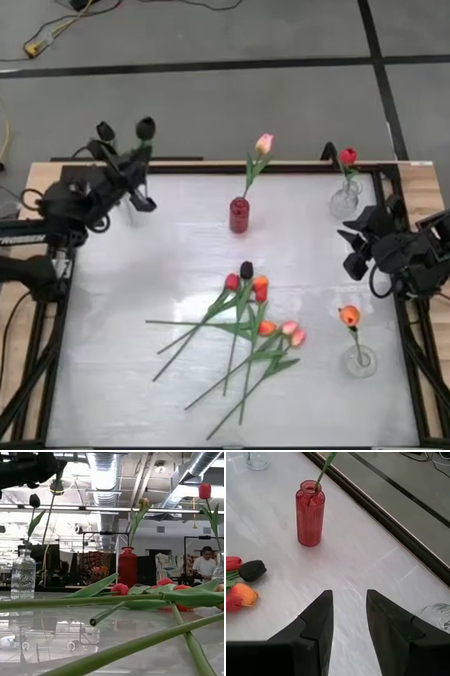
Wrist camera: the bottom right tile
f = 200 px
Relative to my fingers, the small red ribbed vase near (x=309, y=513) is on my left.
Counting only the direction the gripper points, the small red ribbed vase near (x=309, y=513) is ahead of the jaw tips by 269 millimeters.
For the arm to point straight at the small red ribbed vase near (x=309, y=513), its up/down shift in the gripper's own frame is 14 millimeters up.
